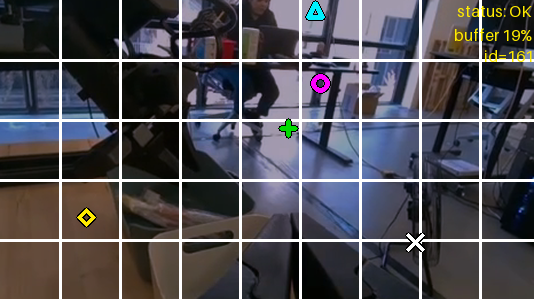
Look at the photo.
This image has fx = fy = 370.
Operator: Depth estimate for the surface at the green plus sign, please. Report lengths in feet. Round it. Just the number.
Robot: 12
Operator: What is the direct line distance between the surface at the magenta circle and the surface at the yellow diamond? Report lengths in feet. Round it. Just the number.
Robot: 14
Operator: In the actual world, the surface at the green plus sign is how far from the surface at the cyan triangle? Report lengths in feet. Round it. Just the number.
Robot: 5
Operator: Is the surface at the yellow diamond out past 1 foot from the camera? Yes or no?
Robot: yes
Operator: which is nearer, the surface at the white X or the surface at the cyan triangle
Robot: surface at the white X
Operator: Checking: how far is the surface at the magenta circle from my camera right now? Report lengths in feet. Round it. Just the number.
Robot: 15
